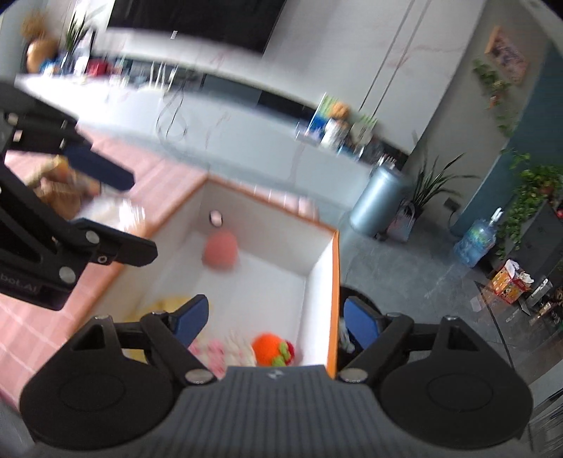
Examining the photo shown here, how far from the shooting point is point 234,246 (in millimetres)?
395

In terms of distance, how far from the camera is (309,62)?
1.371m

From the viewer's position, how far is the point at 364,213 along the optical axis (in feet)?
4.946

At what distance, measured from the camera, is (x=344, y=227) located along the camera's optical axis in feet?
5.067

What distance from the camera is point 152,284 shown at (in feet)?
1.020

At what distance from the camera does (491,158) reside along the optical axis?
1.539 metres

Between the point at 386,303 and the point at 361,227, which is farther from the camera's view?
the point at 361,227

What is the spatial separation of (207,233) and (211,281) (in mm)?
90

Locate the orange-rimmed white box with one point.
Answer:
(318,262)

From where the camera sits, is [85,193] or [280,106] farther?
[280,106]

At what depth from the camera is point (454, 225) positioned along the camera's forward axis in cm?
195.6

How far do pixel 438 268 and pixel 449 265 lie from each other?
20.0 cm

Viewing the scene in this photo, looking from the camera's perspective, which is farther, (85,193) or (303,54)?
(303,54)

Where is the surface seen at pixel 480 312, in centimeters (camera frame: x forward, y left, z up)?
(140.2, -143.4, -52.9)

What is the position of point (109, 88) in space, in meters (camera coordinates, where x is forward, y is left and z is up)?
(1.277, 1.113, 0.987)

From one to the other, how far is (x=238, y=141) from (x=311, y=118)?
0.514 meters

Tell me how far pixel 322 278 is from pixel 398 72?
164.9cm

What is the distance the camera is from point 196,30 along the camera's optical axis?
47.01 inches
